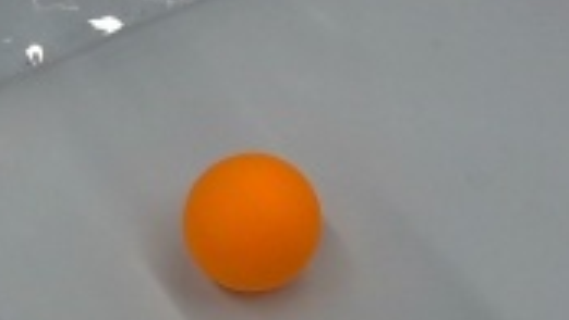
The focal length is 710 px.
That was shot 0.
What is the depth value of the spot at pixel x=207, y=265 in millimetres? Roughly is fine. 197 mm
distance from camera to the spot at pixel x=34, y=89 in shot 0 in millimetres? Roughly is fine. 244 mm
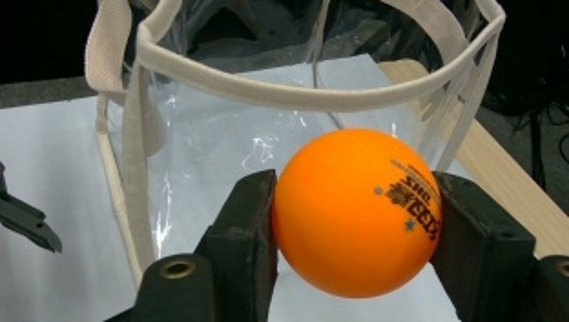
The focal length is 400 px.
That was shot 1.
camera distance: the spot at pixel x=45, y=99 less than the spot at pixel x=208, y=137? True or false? false
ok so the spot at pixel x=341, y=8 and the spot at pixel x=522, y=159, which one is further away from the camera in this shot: the spot at pixel x=522, y=159
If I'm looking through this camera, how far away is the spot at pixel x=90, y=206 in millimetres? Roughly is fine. 355 mm
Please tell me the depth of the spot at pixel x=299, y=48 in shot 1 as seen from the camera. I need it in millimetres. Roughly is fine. 472 mm
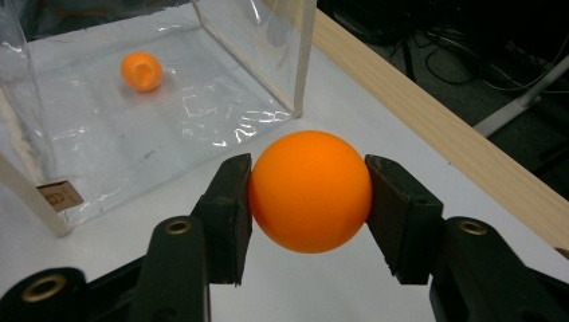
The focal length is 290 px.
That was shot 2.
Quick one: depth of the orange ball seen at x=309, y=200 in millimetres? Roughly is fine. 71 mm
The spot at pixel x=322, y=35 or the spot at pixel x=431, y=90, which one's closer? the spot at pixel x=322, y=35
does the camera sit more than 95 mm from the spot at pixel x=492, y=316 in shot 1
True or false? false
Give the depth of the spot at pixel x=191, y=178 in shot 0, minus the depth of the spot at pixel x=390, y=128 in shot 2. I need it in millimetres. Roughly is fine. -100 mm
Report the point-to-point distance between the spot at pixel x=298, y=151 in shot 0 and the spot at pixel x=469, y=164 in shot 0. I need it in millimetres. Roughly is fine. 60 mm
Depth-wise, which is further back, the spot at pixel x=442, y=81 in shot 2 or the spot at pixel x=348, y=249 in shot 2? the spot at pixel x=442, y=81 in shot 2
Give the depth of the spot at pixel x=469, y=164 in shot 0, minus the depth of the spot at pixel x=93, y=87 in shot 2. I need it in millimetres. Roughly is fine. -66 mm
